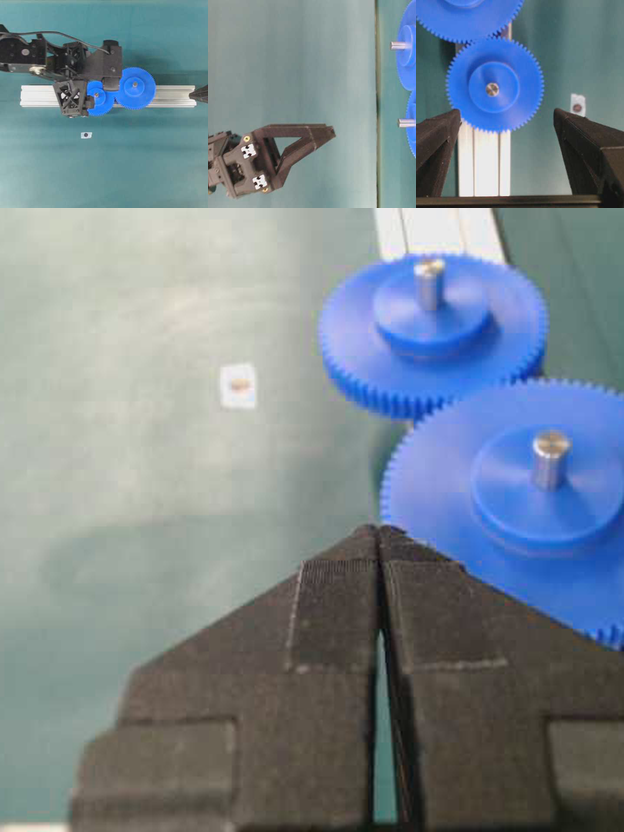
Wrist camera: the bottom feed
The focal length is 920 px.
The distance from the camera to the large gear at [551, 508] is 307 mm.
The small gear at [433, 332] sits 371 mm from the camera.
The camera is separated from the surface at [320, 752] by 82 mm.
The surface at [110, 314] sits 496 mm from the camera.
The large gear at [551, 508] lies at a distance from the small gear at [433, 332] of about 101 mm.
